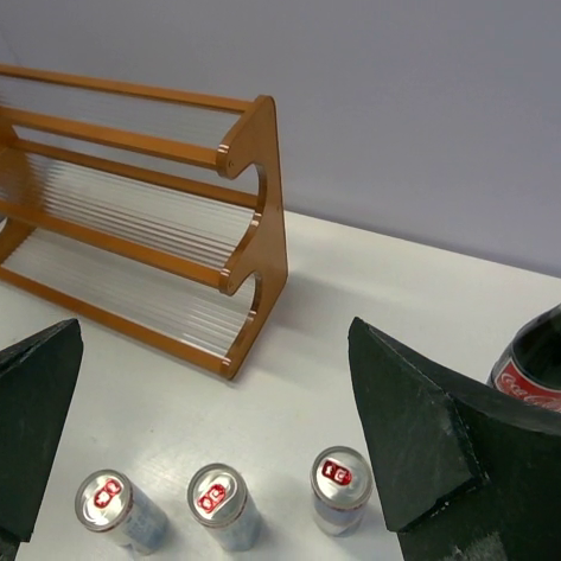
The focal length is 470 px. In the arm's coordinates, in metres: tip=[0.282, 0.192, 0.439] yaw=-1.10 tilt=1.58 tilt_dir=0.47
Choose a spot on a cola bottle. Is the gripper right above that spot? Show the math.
Cola bottle: at (549, 358)
Going straight down, the gripper lands at: (293, 559)
Error right in the picture ≈ 0.220 m
Error up in the picture ≈ 0.104 m
Picture right, in the arm's axes = (cos(yaw), sin(yaw)) = (cos(-1.10), sin(-1.10)) = (0.454, -0.891)
Picture up, in the arm's axes = (-sin(yaw), cos(yaw)) = (0.891, 0.454)
Move = error right · picture right + error up · picture up = 0.220 · (0.454, -0.891) + 0.104 · (0.891, 0.454) = (0.193, -0.149) m
New position = tip + move = (0.282, 0.192) + (0.193, -0.149) = (0.475, 0.043) m
Distance to move = √(0.193² + (-0.149)²) = 0.244 m
Lined up (within 0.02 m)? 0.244 ≥ 0.02, so no
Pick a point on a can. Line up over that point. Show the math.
Can: at (221, 502)
Going straight down, the gripper lands at: (293, 559)
Error right in the picture ≈ -0.052 m
Error up in the picture ≈ 0.023 m
Picture right, in the arm's axes = (cos(yaw), sin(yaw)) = (cos(-1.10), sin(-1.10)) = (0.454, -0.891)
Picture up, in the arm's axes = (-sin(yaw), cos(yaw)) = (0.891, 0.454)
Move = error right · picture right + error up · picture up = -0.052 · (0.454, -0.891) + 0.023 · (0.891, 0.454) = (-0.003, 0.057) m
New position = tip + move = (0.282, 0.192) + (-0.003, 0.057) = (0.279, 0.249) m
Distance to move = √((-0.003)² + 0.057²) = 0.057 m
Lined up before moving (within 0.02 m)? 0.057 ≥ 0.02, so no
